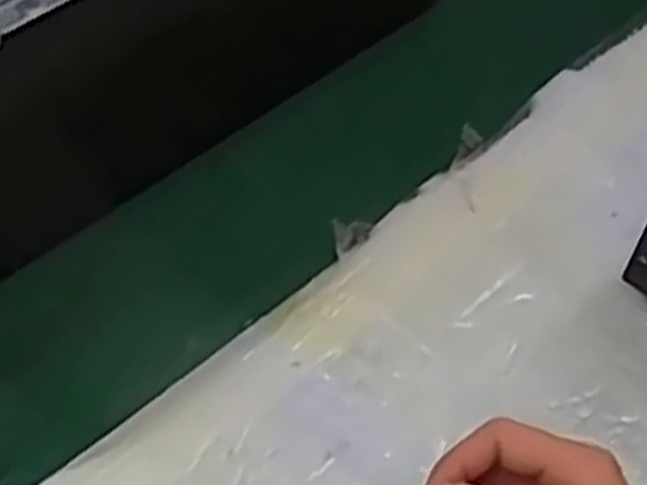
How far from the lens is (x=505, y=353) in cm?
49.7

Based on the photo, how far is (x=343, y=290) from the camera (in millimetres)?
520

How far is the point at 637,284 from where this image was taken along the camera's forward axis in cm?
50.4

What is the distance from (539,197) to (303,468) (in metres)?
0.193

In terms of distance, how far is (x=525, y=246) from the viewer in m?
0.531

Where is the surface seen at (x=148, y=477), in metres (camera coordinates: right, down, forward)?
(-0.076, 0.104, 0.468)

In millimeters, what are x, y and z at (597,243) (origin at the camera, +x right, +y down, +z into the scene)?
(144, 1, 532)

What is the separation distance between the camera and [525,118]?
1.892 feet

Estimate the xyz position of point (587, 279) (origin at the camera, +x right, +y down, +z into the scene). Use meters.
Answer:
(0.135, 0.019, 0.518)

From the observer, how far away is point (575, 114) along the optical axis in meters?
0.574

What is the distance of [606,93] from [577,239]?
0.100 metres

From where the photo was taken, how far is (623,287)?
20.15 inches

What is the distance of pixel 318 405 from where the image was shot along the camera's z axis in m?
0.483

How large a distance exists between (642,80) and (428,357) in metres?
0.217

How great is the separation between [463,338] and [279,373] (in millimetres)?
91

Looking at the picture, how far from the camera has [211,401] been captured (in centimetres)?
48.9
